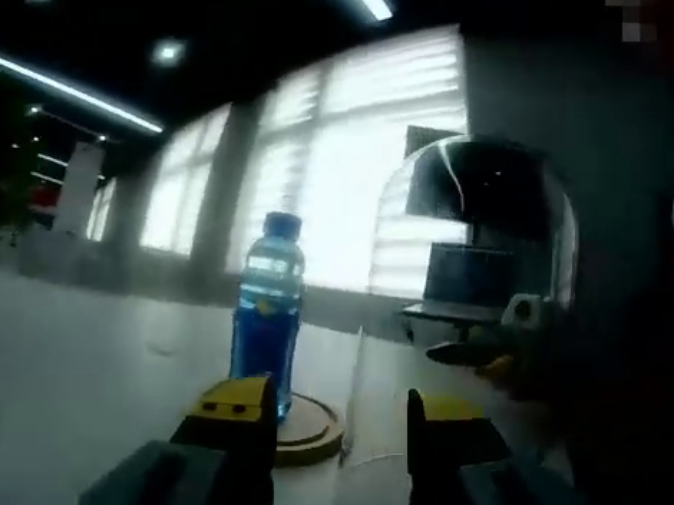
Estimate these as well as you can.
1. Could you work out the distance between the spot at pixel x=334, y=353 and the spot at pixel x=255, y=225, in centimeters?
166.9 cm
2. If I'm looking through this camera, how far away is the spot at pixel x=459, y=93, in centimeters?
150.9 cm
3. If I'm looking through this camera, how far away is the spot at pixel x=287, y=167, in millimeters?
2206 mm
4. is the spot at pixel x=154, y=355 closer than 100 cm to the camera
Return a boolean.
True
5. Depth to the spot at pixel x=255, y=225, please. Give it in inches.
88.0 in
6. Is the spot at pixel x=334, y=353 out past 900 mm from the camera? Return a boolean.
False
